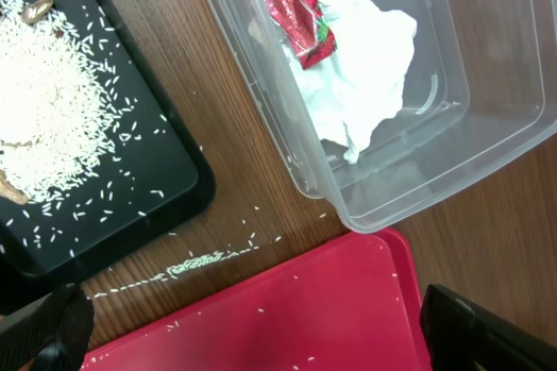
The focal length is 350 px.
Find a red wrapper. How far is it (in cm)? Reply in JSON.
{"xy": [292, 3], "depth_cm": 24.1}
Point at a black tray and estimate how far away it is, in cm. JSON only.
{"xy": [6, 279], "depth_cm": 26.6}
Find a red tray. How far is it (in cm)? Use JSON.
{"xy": [321, 314], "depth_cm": 35.3}
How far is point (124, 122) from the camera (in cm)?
27.0
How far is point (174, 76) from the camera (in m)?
0.272
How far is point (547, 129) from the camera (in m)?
0.238
